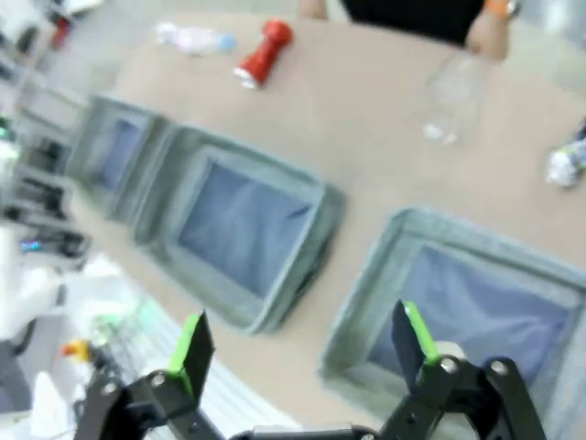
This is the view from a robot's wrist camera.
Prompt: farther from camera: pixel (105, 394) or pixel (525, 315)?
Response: Pixel (525, 315).

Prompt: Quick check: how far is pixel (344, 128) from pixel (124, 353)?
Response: 74.9 cm.

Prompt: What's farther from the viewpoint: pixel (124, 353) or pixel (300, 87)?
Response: Pixel (124, 353).

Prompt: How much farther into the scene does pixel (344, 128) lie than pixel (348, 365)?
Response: 8.8 cm.

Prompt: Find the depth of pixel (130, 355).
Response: 75.8 cm.

